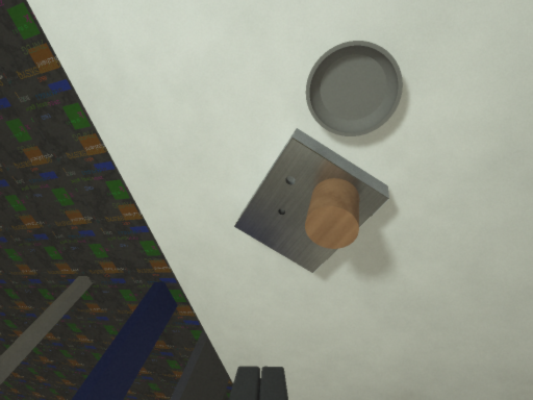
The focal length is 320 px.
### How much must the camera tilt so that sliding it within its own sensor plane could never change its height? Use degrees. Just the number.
36

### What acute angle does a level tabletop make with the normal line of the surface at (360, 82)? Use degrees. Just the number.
90

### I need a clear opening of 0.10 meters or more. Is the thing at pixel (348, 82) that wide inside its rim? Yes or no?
no

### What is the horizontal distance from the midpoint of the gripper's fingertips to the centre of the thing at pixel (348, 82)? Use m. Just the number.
0.08

